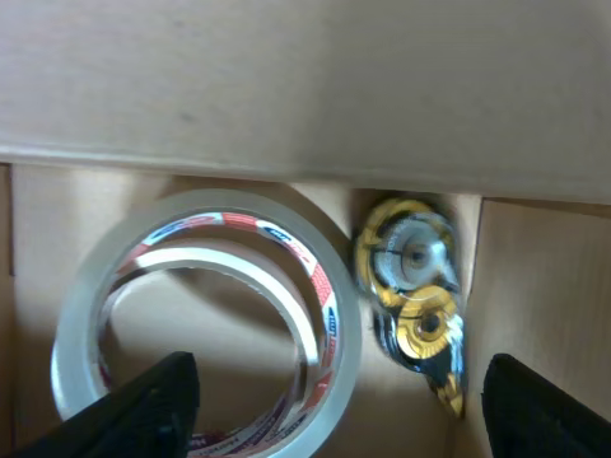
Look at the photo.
Is the distance from the camera to the spot at 201,261 smaller than the distance from the camera to the spot at 196,159? Return a boolean. false
What's the z-distance of the spot at 36,263 from the camera (cm)? No need to be exact. Write numbers in words. sixteen centimetres
how far between the spot at 77,160 and the spot at 463,255
Give it in cm. No need to be exact. Write numbers in words. fifteen centimetres
Give me the depth of the spot at 78,423. Give it in cm. No need to be exact. Write numbers in words. six centimetres
What's the distance to the spot at 31,215 from the camera position (cm)? No need to be exact. Write numbers in words. sixteen centimetres
Find the distance between the spot at 77,160 and the camera. Give it in cm. No need to be exact. Write numbers in words. seven centimetres
How far from the spot at 36,263 is the spot at 31,215 (cm)? No need to be exact. Write numbers in words. two centimetres
